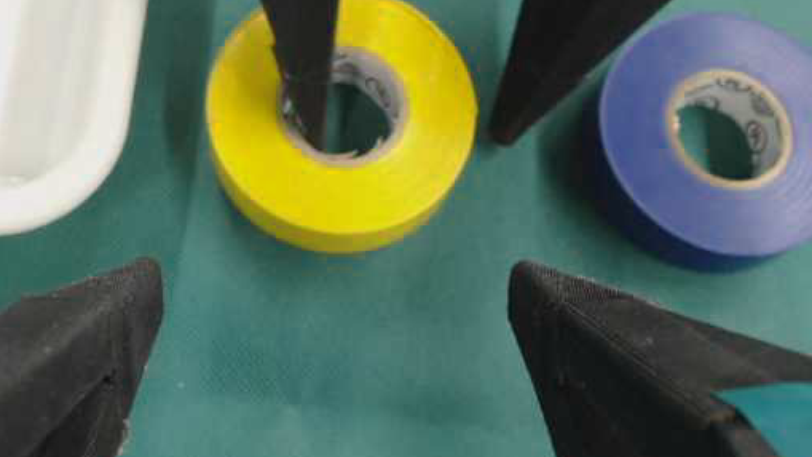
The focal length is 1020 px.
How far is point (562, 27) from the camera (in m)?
0.24
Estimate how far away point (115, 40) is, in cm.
25.1
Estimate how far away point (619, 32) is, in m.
0.23
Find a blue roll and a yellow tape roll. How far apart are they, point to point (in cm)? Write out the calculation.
Blue roll: at (726, 63), depth ≈ 28.9 cm
Yellow tape roll: at (329, 203), depth ≈ 26.5 cm
Gap across the image ≈ 12.1 cm
Depth gap = 28.9 - 26.5 = 2.4 cm
Straight-line distance = √(gap across the image² + depth gap²) = √(12.1² + 2.4²) = 12.3 cm
